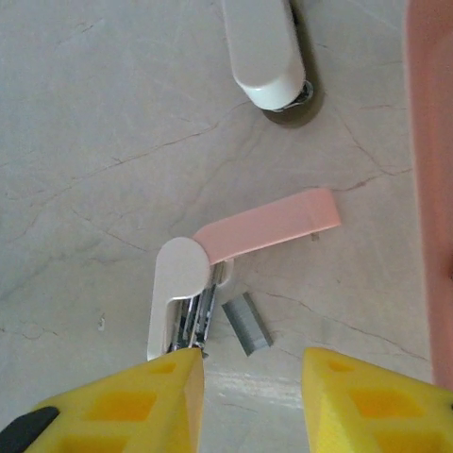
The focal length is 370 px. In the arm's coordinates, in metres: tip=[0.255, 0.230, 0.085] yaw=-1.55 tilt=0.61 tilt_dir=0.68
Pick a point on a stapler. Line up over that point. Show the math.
Stapler: pixel (178, 278)
Going straight down, the gripper lands at: (317, 309)
Error right in the image ≈ -0.053 m
Error up in the image ≈ 0.015 m
Image right, in the arm's axes = (cos(yaw), sin(yaw)) = (cos(-1.55), sin(-1.55)) = (0.021, -1.000)
Image up, in the arm's axes = (-sin(yaw), cos(yaw)) = (1.000, 0.021)
Move = error right × image right + error up × image up = -0.053 × (0.021, -1.000) + 0.015 × (1.000, 0.021) = (0.014, 0.053) m
Target = tip + move = (0.255, 0.230) + (0.014, 0.053) = (0.269, 0.283) m
Distance to move = √(0.014² + 0.053²) = 0.055 m
Already lined up (within 0.02 m)? 0.055 ≥ 0.02, so no
